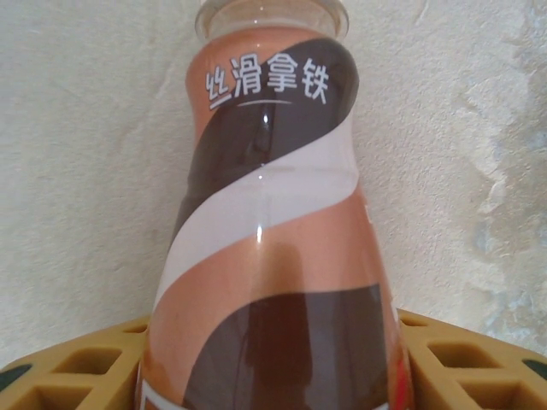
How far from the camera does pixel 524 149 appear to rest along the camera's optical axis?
0.11 m

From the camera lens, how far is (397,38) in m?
0.11

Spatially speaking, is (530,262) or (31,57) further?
(530,262)

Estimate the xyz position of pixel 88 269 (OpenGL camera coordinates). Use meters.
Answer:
(-0.054, -0.020, -0.099)

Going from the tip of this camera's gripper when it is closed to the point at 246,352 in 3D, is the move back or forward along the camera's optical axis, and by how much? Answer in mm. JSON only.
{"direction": "back", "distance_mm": 39}

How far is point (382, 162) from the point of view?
0.356ft

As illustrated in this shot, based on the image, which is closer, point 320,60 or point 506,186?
point 320,60

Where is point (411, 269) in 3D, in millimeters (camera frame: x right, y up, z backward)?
(48, -22, -112)

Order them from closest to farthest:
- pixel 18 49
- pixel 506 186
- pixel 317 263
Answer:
pixel 317 263, pixel 18 49, pixel 506 186

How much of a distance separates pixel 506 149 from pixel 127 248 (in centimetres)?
12.9

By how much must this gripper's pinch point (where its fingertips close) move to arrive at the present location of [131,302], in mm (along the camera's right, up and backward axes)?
(-43, 4, -7)

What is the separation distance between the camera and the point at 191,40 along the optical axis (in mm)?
99

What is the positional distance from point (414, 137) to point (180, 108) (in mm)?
75

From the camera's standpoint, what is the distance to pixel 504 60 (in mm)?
112

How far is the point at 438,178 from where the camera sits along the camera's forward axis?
0.11 m

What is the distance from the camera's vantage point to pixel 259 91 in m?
0.07

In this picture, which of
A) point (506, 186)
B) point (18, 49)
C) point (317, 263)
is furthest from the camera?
point (506, 186)

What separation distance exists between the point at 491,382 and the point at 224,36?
86 millimetres

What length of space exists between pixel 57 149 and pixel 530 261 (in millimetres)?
160

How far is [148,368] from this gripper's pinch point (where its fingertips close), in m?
0.04

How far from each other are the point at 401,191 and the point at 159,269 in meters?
0.08

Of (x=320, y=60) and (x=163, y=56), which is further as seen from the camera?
(x=163, y=56)

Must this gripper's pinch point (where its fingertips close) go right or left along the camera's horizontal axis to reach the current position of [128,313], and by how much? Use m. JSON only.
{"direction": "left", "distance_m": 0.044}

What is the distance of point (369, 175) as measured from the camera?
0.11 metres

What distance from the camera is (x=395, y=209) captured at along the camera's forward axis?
110 millimetres

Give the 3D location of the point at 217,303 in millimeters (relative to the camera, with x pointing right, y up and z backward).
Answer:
(-9, -18, -58)
